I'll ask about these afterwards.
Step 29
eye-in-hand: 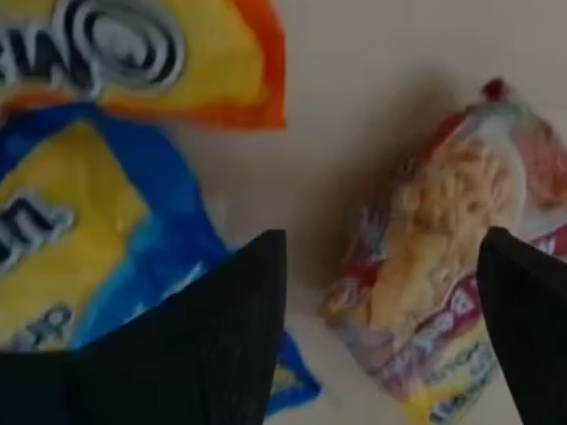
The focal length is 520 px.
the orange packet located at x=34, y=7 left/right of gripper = Left.
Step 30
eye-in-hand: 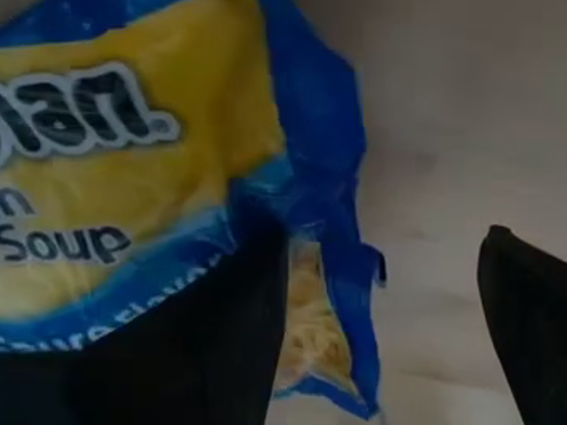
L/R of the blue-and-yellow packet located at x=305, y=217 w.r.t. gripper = Left.
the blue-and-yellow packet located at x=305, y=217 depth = 10.1 centimetres.
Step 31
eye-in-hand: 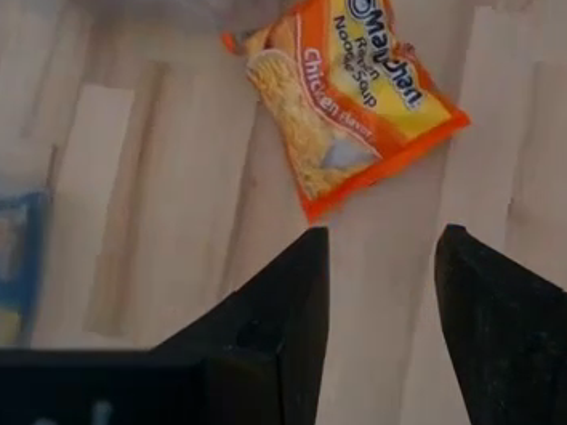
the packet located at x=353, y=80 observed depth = 32.8 centimetres.
